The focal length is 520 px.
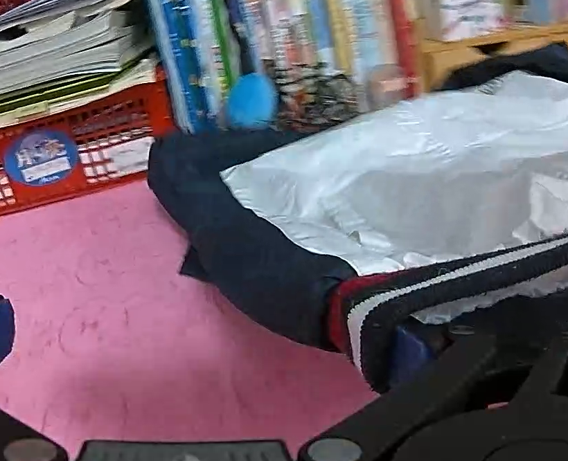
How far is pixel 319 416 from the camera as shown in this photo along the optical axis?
0.250 metres

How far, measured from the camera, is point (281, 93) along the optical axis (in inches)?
26.32

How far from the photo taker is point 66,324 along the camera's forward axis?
35.3 cm

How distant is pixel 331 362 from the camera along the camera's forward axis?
0.935 ft

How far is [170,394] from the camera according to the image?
27.7 centimetres

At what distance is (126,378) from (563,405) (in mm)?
270

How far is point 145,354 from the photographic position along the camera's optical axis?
313 mm

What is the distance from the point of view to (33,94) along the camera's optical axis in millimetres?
510

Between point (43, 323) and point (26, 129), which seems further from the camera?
point (26, 129)

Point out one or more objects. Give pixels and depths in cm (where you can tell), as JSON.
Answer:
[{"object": "navy jacket", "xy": [256, 254]}, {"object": "pink blanket", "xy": [76, 282], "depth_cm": 40.9}, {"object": "striped hem", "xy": [353, 316]}, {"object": "red crate", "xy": [34, 164], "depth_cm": 59.0}]

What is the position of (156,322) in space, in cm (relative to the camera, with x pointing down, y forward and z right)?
(6.4, 34.4, -8.6)

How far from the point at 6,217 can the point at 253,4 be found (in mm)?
415

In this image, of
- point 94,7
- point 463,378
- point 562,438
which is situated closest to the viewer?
point 562,438

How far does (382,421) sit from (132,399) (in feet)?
0.781

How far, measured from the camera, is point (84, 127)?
588 mm

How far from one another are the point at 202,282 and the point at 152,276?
48mm

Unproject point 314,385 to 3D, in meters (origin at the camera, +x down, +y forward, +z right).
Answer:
(0.083, 0.271, 0.018)
